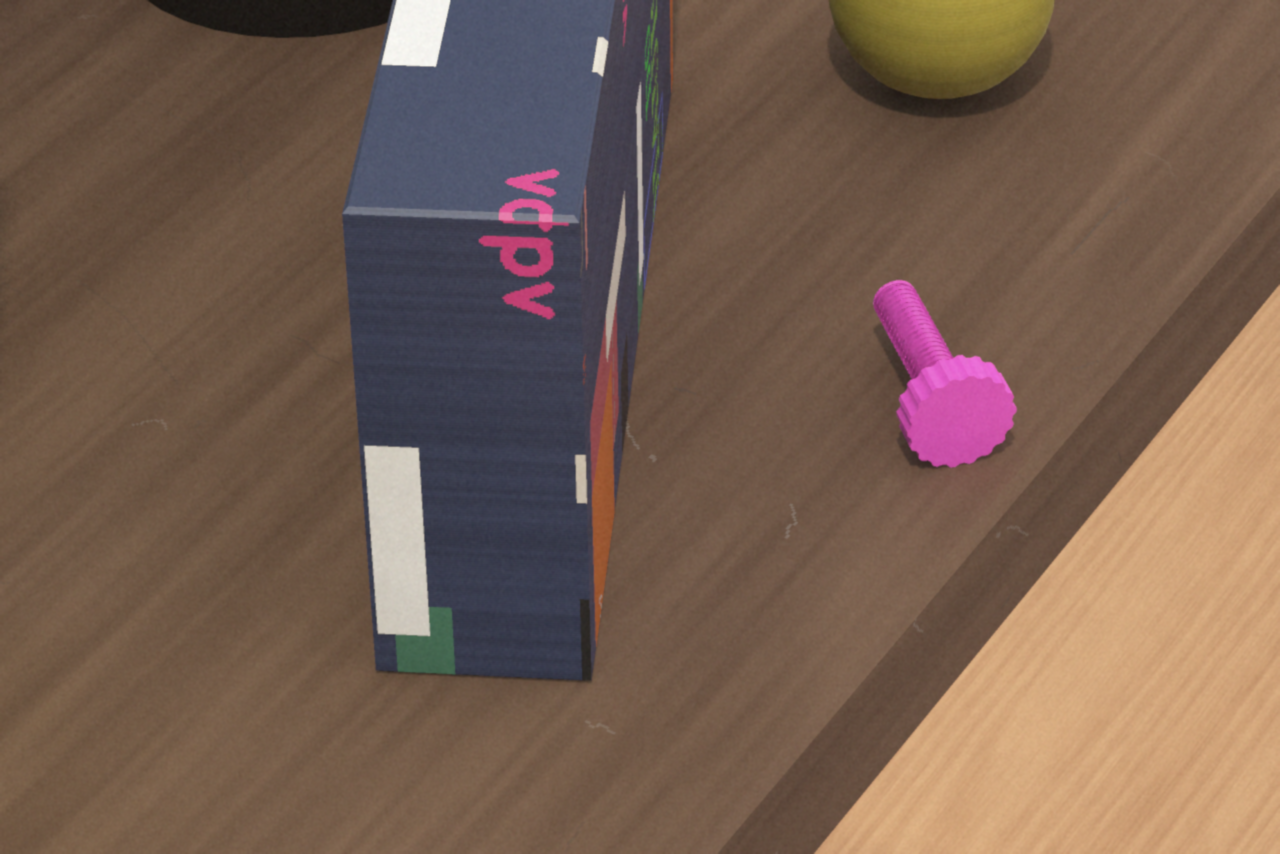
The distance from the box located at (x=500, y=320) to the bolt located at (x=942, y=386) is ten centimetres.
Point (x=370, y=613) lies at a distance from point (x=502, y=83) of about ten centimetres.
The image puts the box located at (x=500, y=320) at a depth of fifty-eight centimetres.
Relative to the camera, the bolt located at (x=942, y=386) sits at a depth of sixty-six centimetres.
Relative to the camera, point (x=370, y=613) sits at a depth of sixty-four centimetres.
From the lens, point (x=358, y=183) is about fifty-eight centimetres away.
From the viewpoint of this photo, point (x=592, y=442) is sixty-one centimetres away.
Point (x=502, y=83) appears at a camera distance of sixty centimetres.
